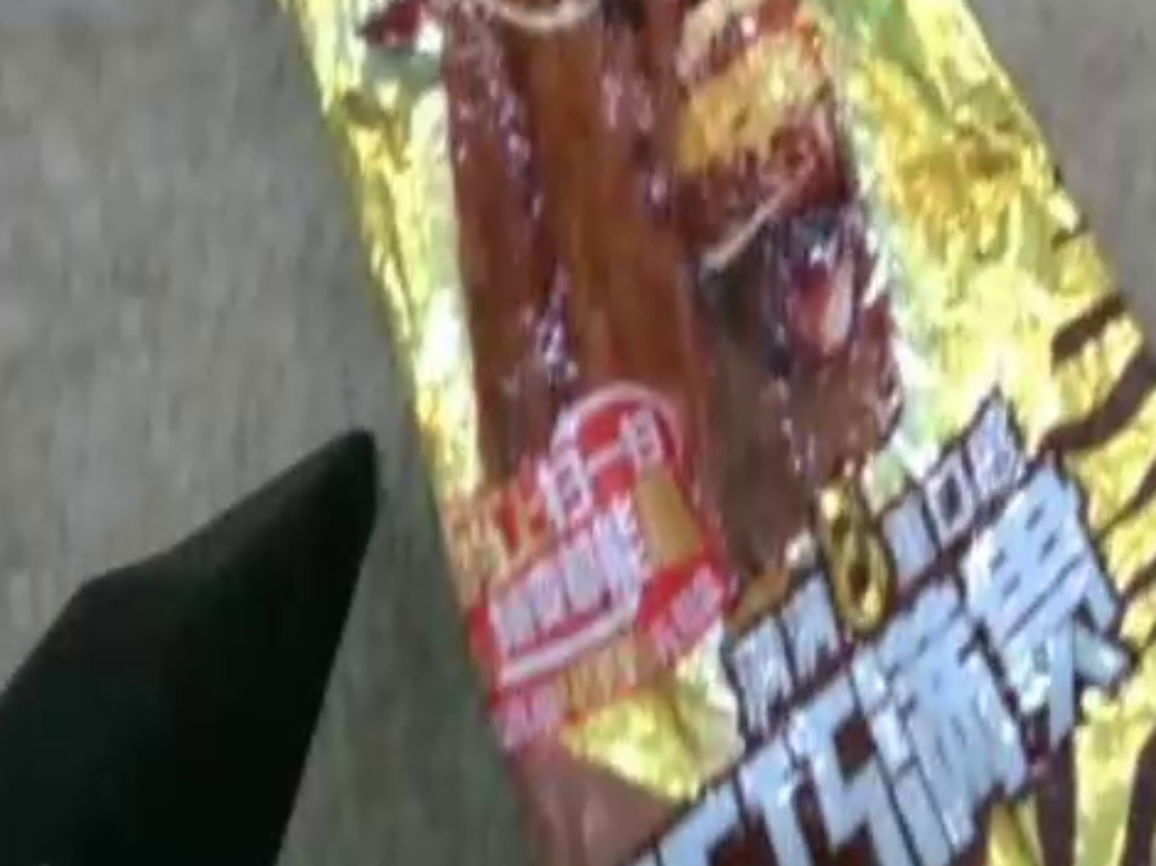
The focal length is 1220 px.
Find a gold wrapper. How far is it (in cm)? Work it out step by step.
Position in the image: (756, 409)
Opposite edges: (419, 417), (1056, 167)
Apparent size = sqrt((1056 - 419)**2 + (417 - 167)**2) = 684 px
Real size ~ 6.8 cm
Distance from the camera = focal length * real size / apparent size = 1220 * 6.8 / 684 = 12.1 cm
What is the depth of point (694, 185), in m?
0.126
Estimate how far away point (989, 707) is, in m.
0.109
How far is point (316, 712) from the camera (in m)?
0.109
